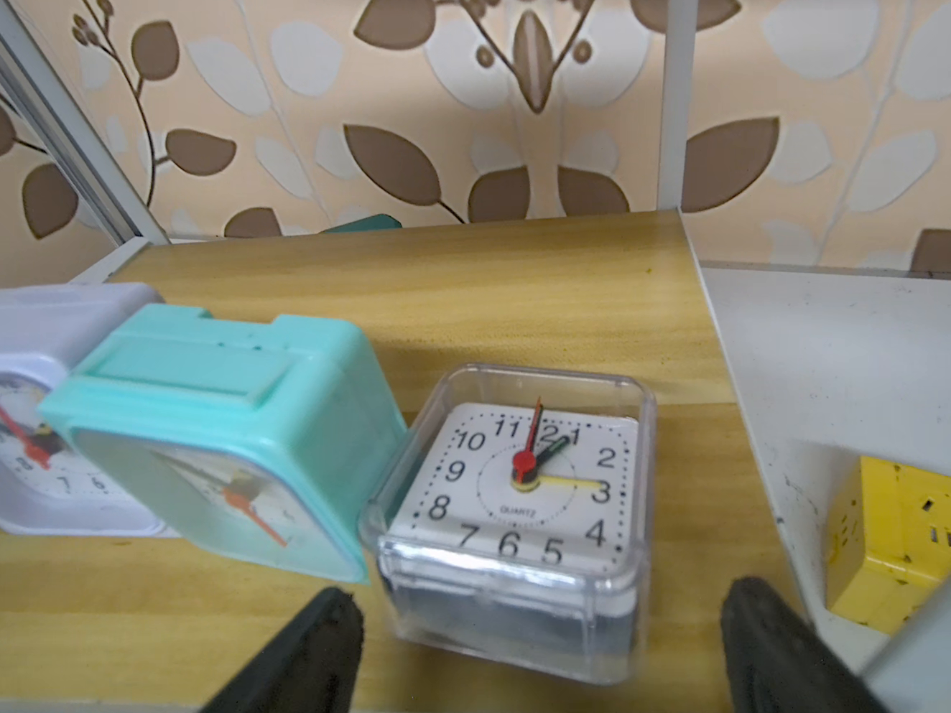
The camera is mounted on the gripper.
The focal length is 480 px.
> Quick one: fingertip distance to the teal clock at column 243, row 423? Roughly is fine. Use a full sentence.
From the end effector fingertips to the teal clock at column 243, row 423 it is 0.07 metres.
